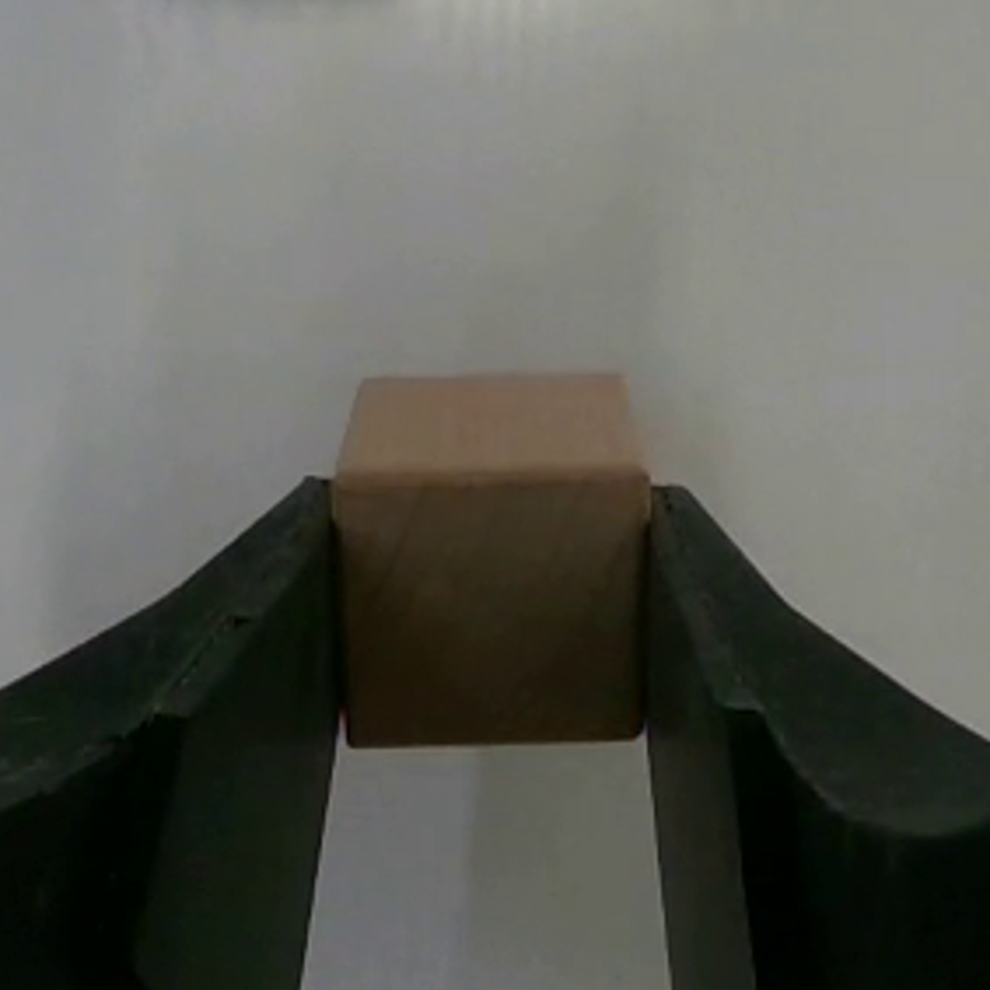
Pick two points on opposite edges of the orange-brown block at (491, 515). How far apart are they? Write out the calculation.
Real size ≈ 3.9 cm
Opposite edges: (489, 381), (495, 744)
Size in pixels = √((495 - 489)² + (744 - 381)²) = 363 px
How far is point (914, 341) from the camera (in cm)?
18.1
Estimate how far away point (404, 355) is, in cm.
17.7
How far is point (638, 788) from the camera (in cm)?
19.0
